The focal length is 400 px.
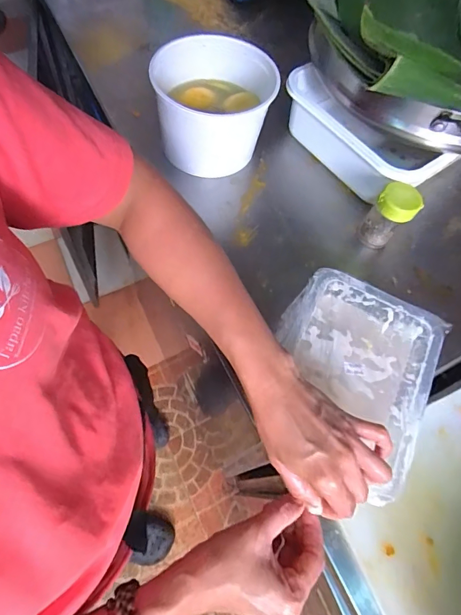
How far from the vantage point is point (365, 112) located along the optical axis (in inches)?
18.48

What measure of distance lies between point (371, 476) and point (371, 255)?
0.924ft

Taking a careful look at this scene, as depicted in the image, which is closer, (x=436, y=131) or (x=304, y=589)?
(x=304, y=589)

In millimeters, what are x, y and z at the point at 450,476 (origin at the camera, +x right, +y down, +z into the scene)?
(226, 168, 461)

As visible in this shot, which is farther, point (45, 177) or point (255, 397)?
point (255, 397)

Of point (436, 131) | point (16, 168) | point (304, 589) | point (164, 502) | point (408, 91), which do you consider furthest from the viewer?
point (164, 502)

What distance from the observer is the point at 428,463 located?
459 millimetres

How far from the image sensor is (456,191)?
594 millimetres

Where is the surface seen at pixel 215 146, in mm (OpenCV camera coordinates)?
(-20, -206, 484)

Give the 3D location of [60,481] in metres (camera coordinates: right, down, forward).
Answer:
(-0.102, 0.101, 0.250)

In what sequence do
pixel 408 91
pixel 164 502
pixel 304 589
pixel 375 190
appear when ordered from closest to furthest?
1. pixel 304 589
2. pixel 408 91
3. pixel 375 190
4. pixel 164 502

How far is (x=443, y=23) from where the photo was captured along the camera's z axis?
1.983ft

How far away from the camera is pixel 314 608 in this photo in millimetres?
1010

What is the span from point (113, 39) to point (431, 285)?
0.684m

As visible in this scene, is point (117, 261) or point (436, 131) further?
point (117, 261)

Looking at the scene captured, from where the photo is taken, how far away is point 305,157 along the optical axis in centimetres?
58.2

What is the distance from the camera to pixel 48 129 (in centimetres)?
22.9

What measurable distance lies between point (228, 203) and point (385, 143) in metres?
0.279

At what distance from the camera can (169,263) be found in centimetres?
33.5

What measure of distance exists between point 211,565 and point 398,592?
0.205 metres

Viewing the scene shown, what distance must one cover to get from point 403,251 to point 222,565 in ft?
1.336

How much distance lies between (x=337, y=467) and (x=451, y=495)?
0.706 feet

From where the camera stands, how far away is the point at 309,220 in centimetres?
53.7
